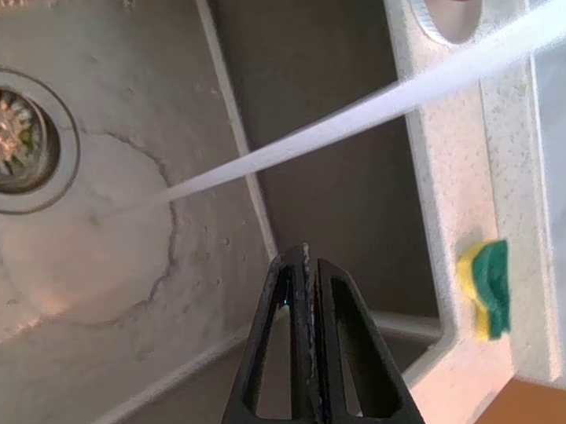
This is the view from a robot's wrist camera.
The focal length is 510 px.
* **the sponge span:** 10 cm
